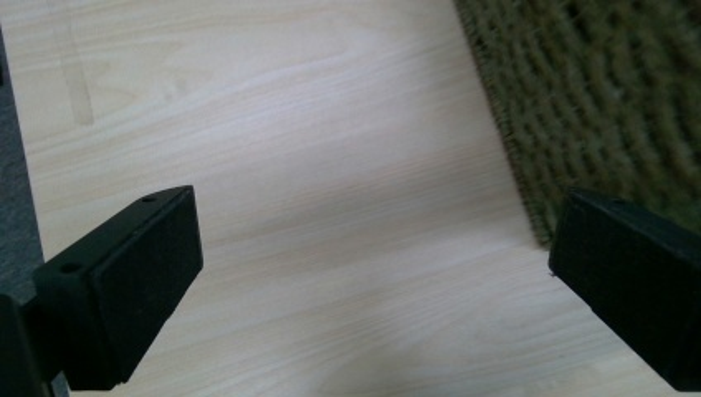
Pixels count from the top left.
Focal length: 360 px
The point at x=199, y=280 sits 17.6 cm from the camera.
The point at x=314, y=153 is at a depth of 18.7 cm.
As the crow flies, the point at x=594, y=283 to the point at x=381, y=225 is 11.0 cm.
